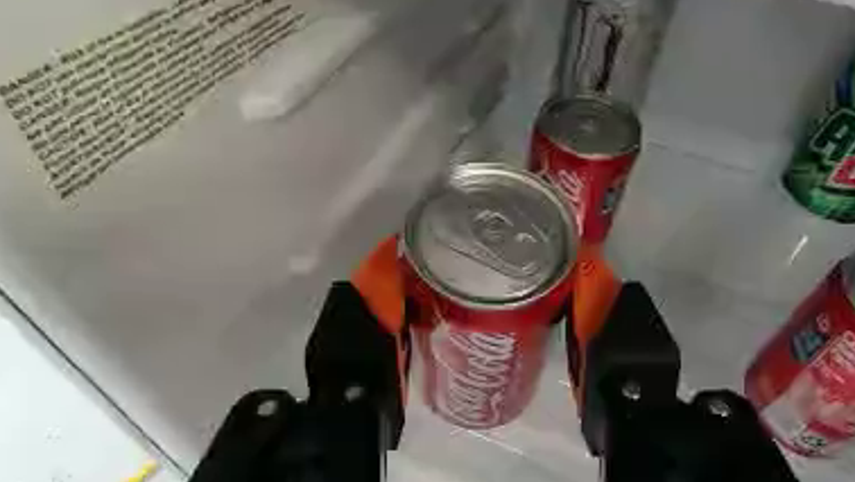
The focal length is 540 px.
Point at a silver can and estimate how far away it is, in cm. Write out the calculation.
Position in the image: (620, 3)
Endpoints: (567, 20), (662, 41)
Apparent span = √((662 - 567)² + (41 - 20)²) = 97 px
Actual span ≈ 6.0 cm
Depth = focal length × actual span / apparent span = 540 × 6.0 / 97 = 33.4 cm
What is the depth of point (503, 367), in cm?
17.5
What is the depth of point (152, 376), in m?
0.17
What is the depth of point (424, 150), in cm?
32.6
